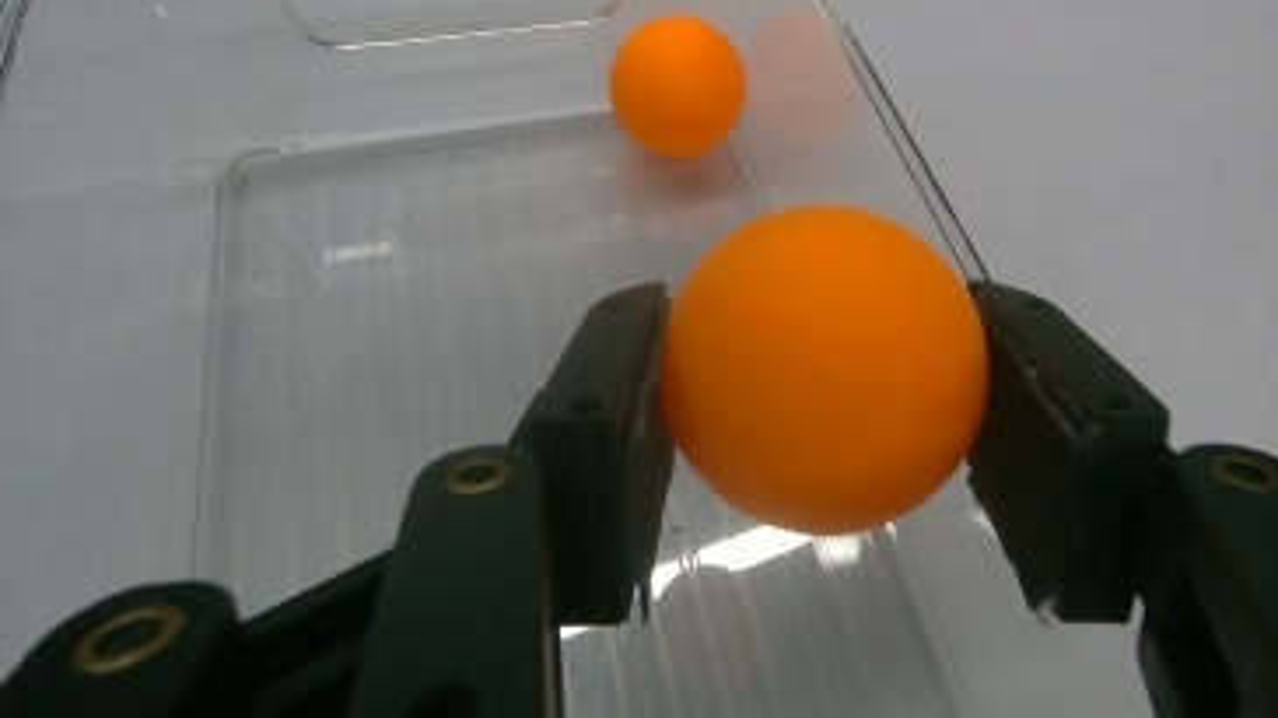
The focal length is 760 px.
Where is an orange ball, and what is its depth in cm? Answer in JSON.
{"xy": [828, 355], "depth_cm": 7.2}
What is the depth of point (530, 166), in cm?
23.7
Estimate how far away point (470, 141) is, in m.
0.239
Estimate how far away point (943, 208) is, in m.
0.246
